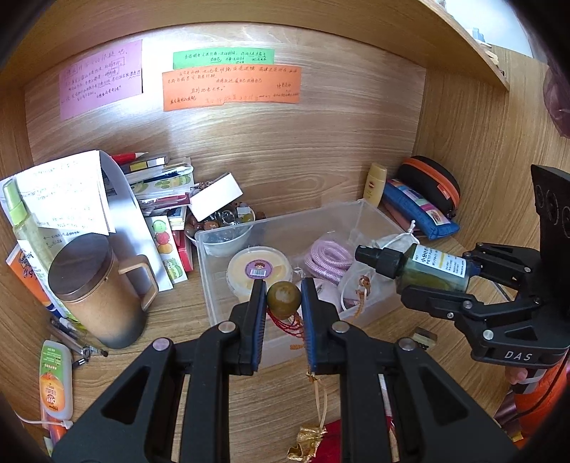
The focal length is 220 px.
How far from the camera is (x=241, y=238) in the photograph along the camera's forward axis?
0.281 metres

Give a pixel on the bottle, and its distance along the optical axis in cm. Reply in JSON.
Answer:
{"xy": [424, 267], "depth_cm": 12.4}

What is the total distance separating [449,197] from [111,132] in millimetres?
588

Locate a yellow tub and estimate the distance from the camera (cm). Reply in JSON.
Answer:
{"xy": [259, 269], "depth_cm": 22.3}

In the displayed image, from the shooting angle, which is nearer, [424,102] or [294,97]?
[294,97]

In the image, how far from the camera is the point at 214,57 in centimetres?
21.9

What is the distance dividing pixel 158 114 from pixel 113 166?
0.156m

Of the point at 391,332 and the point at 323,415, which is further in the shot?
the point at 391,332

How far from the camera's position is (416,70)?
320 mm

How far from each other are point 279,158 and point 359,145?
17.0cm

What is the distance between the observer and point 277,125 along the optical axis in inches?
12.61

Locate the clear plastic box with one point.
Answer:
(214,264)

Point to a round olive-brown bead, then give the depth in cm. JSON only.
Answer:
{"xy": [284, 295], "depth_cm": 10.9}

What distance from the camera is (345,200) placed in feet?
1.525

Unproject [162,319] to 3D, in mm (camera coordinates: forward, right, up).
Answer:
(227, -154, -112)

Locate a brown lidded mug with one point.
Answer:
[96,296]

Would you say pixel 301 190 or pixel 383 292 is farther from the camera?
pixel 301 190

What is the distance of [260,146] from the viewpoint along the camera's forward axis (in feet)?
1.086

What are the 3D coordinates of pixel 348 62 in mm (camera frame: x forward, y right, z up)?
(284, 110, 290)

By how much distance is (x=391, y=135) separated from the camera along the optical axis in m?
0.409

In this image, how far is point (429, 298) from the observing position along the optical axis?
0.377 feet

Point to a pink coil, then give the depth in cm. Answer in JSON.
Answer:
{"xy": [328, 255], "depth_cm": 30.6}

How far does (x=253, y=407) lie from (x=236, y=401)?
17 millimetres
